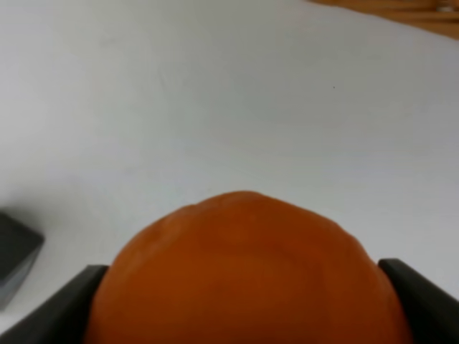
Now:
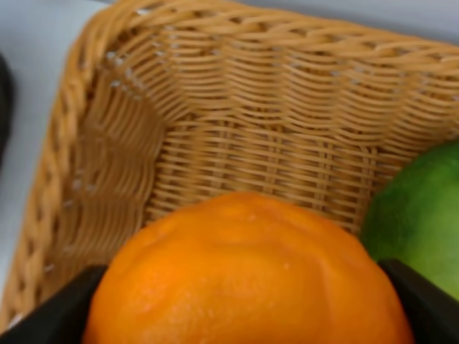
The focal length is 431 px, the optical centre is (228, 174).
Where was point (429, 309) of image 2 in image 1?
on the gripper
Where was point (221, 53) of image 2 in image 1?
out of view
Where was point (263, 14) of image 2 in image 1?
out of view
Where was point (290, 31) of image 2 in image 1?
out of view
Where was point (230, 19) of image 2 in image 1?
out of view
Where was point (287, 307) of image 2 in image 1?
moved
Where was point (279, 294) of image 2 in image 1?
moved
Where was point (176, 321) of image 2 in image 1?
moved
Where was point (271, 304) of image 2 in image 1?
moved
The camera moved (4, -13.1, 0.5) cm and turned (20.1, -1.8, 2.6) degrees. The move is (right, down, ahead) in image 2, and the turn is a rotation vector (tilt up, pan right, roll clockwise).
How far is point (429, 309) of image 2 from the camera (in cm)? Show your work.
In image 1: it moves with the camera, so can't triangulate
Depth ~ 9.7 cm
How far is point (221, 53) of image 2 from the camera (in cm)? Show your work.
In image 1: out of view, so can't triangulate
Depth ~ 20.7 cm
